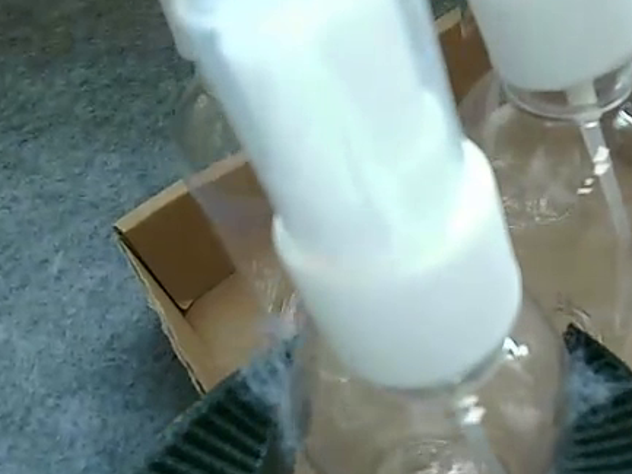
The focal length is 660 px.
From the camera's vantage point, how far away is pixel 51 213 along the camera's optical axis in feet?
0.814

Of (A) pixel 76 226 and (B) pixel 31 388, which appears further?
(A) pixel 76 226

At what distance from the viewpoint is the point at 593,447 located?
89 millimetres

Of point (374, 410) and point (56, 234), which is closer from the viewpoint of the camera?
point (374, 410)

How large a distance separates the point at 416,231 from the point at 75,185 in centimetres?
20.6

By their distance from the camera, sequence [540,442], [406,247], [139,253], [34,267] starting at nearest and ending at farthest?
[406,247] < [540,442] < [139,253] < [34,267]

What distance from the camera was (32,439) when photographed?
19.7 centimetres

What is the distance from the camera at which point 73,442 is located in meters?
0.194

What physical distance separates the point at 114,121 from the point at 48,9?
0.315 feet

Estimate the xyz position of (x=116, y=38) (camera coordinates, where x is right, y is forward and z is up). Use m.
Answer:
(-0.089, 0.302, 0.088)

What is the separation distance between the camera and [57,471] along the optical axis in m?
0.189

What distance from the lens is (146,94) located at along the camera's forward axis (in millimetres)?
276

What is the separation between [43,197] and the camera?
254 mm

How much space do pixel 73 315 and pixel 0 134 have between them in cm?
10.3

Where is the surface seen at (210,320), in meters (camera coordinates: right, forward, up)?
(-0.033, 0.208, -0.026)

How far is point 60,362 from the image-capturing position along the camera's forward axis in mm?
211

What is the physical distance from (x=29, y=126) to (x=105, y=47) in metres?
0.050

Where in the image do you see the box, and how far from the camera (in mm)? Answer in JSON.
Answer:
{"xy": [175, 255], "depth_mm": 203}
